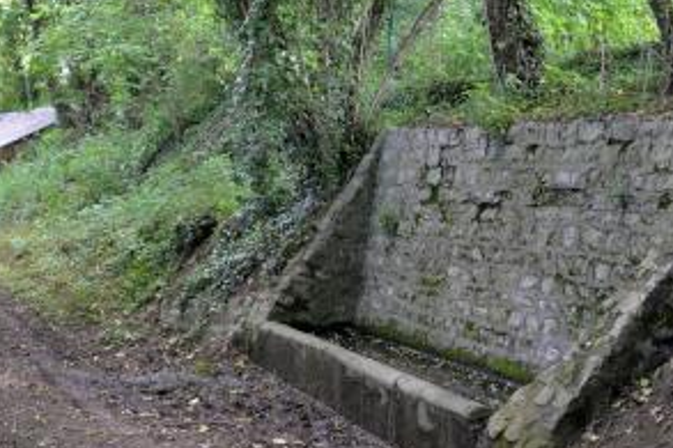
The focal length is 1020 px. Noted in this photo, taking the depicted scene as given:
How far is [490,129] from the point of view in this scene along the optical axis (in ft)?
29.8

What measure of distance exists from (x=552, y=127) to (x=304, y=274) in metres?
3.80

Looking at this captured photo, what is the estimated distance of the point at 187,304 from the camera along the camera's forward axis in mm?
13089

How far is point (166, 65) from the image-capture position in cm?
2060

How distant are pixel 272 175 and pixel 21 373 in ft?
13.0

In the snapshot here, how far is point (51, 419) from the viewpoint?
871cm

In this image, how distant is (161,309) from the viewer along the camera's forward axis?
13.7 m

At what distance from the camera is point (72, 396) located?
9.68m

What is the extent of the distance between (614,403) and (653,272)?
0.84 m

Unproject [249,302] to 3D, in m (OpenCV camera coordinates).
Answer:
(-0.97, 0.89, 11.85)

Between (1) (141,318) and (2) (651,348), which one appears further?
(1) (141,318)

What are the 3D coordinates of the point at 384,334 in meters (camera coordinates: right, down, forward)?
(0.49, 1.13, 10.46)

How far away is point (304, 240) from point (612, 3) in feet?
16.0

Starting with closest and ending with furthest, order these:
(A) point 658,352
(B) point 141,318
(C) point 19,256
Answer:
(A) point 658,352 < (B) point 141,318 < (C) point 19,256

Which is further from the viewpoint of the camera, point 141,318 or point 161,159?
point 161,159

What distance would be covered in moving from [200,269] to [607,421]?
8.29 metres

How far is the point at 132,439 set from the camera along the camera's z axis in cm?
822

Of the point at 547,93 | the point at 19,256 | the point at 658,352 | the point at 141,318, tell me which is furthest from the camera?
the point at 19,256

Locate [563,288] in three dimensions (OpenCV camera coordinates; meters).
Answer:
(1.72, 0.48, 7.60)

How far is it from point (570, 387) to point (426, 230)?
4.09 meters

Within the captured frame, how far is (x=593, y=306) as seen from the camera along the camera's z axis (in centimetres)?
721

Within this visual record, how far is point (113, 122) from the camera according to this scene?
1047 inches

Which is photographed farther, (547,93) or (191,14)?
(191,14)
